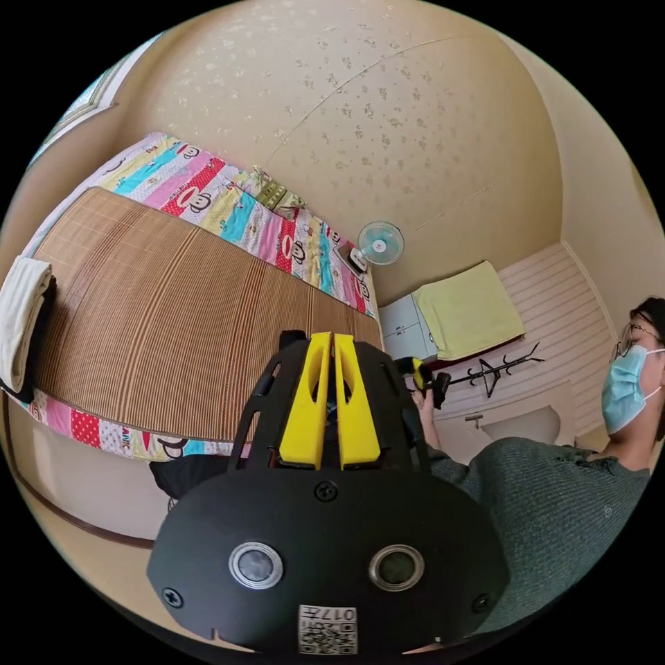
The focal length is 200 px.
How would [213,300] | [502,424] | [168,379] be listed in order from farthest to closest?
[502,424] → [213,300] → [168,379]

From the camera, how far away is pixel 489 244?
63.46 inches

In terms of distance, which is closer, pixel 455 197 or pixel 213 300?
pixel 213 300

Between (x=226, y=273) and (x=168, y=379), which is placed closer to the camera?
(x=168, y=379)

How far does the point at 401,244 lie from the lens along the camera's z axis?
4.344 ft

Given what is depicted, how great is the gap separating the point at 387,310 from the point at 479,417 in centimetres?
168.9

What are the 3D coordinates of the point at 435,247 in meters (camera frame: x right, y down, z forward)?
(1.043, -0.951, 1.740)

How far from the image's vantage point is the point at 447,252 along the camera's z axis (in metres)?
1.787

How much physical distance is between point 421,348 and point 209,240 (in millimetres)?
2118

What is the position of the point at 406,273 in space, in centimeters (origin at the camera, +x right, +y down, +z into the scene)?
(82.2, -75.3, 208.9)

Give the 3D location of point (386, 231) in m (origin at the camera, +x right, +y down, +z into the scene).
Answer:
(0.384, -0.803, 1.302)

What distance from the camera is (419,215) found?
1.425 metres

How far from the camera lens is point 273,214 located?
1089 millimetres

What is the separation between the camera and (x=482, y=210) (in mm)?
1273

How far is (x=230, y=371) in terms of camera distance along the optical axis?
1.984ft

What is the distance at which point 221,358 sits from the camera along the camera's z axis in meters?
0.597

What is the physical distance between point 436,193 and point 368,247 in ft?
2.552

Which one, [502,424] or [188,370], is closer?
[188,370]

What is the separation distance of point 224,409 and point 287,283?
663 millimetres

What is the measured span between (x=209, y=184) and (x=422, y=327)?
230.7 centimetres

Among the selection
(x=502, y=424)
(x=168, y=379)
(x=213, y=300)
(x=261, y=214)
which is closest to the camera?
(x=168, y=379)

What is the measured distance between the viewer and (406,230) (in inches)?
61.87

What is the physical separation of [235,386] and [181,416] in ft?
0.677
